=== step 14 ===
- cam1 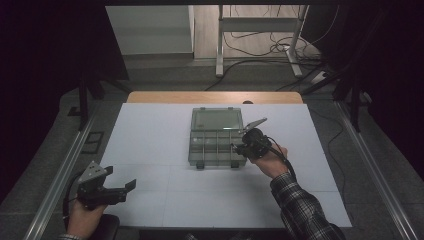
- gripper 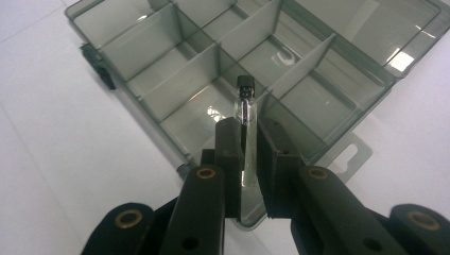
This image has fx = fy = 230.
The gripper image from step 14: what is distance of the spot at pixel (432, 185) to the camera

16.0 centimeters

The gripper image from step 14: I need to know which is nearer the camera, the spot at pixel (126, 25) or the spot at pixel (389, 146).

The spot at pixel (389, 146)

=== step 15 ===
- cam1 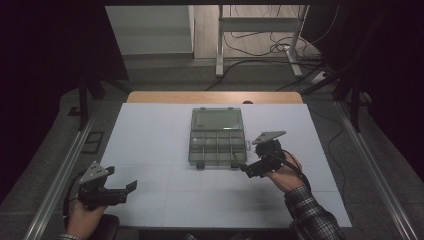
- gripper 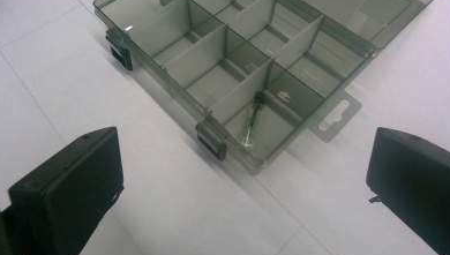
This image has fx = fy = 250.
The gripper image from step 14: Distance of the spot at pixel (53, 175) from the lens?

16.9 centimeters

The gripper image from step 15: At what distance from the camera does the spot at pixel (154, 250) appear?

16.7 centimeters

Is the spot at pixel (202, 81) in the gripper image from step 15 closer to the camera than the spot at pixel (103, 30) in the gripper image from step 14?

No

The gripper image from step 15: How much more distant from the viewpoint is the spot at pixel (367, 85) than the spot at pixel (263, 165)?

7.1 centimeters

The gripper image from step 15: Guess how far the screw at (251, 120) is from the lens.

20.6 centimeters

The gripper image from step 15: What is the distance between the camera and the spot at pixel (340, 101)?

17.9 centimeters

